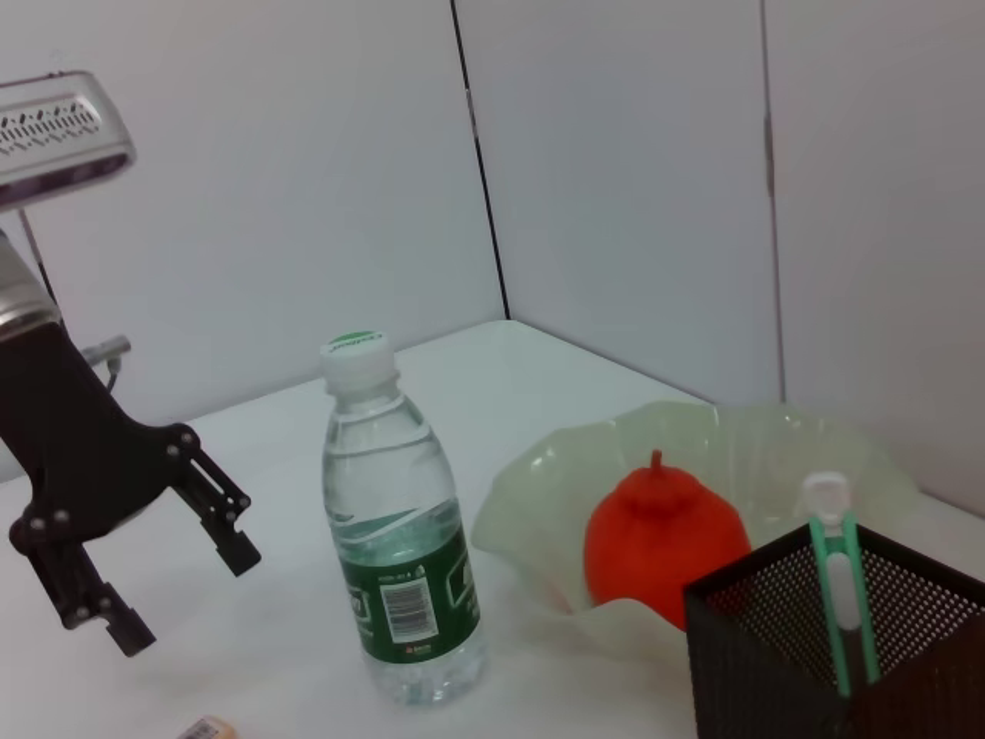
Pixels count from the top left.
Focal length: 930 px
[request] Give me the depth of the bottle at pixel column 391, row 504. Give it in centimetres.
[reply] 40.9 centimetres
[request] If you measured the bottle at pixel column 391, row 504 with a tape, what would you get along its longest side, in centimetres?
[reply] 18.0 centimetres
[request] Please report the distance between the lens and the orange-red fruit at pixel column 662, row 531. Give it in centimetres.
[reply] 45.3 centimetres
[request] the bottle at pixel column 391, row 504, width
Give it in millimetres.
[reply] 58 millimetres
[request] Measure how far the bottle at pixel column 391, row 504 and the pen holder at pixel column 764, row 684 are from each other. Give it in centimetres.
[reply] 18.0 centimetres
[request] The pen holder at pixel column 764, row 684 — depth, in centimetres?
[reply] 28.9 centimetres
